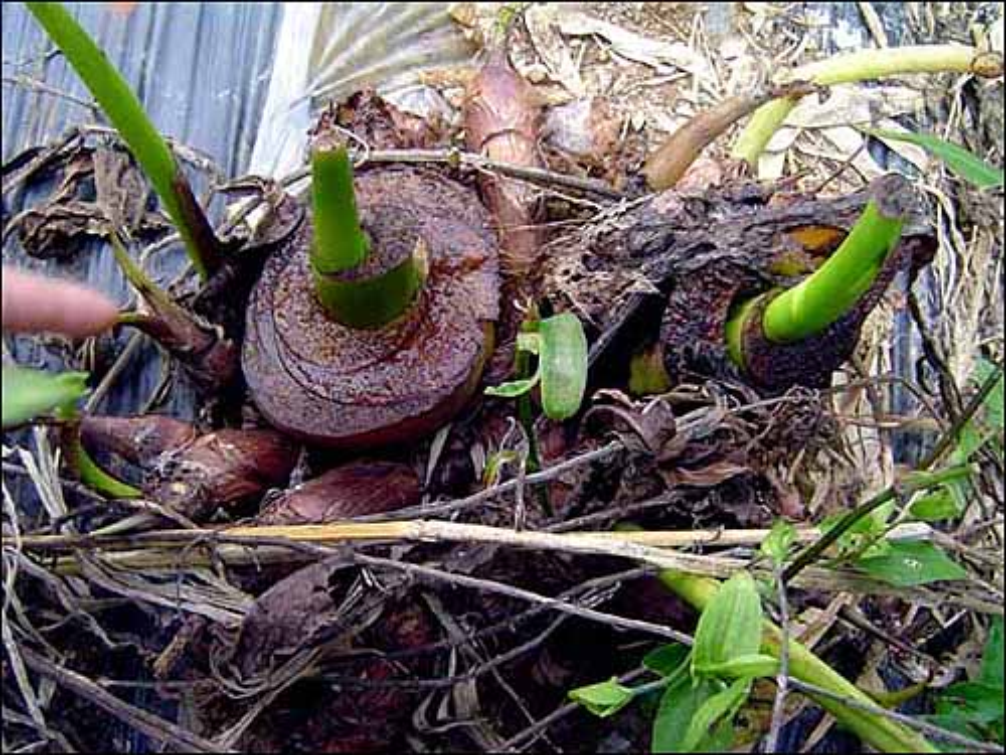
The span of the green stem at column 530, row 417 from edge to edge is 0.2 inches.
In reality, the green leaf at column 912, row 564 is 0.5 inches wide.
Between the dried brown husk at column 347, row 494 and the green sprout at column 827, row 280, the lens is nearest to the green sprout.
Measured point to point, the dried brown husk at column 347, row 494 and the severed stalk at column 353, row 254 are 3.5 inches apart.
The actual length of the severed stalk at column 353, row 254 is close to 2.4 inches.
